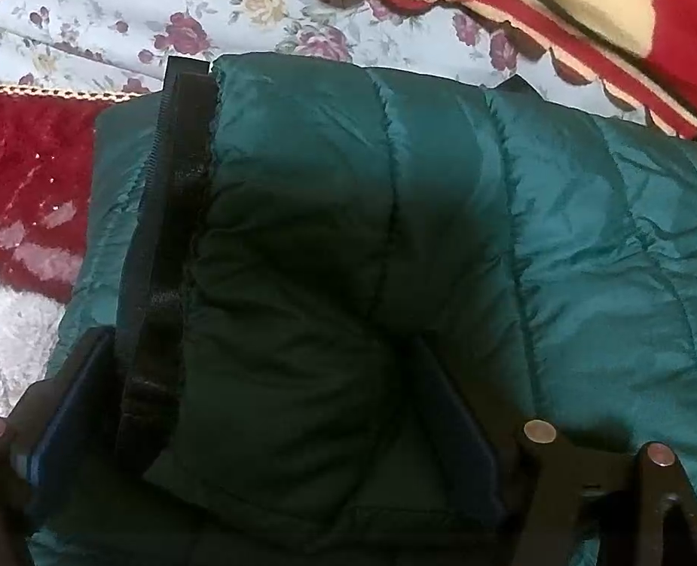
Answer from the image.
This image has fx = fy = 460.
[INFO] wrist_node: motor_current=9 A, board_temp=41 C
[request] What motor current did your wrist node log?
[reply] 9 A
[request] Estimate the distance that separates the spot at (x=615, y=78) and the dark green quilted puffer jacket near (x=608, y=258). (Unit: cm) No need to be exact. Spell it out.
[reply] sixteen centimetres
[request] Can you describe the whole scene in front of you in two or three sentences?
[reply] A folded, quilted item in shiny teal green, with a black strip along one edge, fills most of the view. It lies on a pale fabric with a floral print, with red patterned fabrics at the left and upper right. My dark gripper fingers reach in from the bottom, and there is a deep shadow over the green material between them.
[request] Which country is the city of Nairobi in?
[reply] Nairobi is in Kenya.
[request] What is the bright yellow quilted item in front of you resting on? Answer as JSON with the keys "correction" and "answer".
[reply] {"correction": "The quilted item is teal green, not bright yellow.", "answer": "It is resting on fabric, including a pale floral-print one."}
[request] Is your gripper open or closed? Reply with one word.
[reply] Open
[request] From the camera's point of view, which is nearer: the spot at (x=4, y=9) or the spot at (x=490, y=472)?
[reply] the spot at (x=490, y=472)
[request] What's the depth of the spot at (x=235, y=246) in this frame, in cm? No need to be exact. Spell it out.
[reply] ten centimetres
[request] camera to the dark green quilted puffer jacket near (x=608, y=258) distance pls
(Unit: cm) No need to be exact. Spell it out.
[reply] thirteen centimetres
